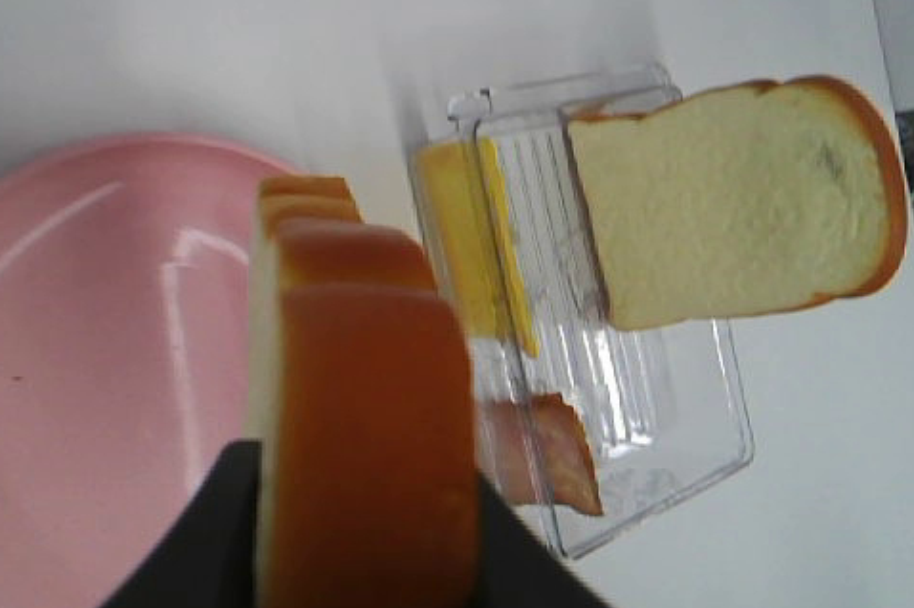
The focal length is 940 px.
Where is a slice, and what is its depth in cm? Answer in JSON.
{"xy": [746, 199], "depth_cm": 40.9}
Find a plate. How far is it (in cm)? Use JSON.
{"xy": [48, 385], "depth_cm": 32.2}
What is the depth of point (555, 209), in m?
0.46
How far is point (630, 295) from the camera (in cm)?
45.7
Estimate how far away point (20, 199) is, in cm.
30.7
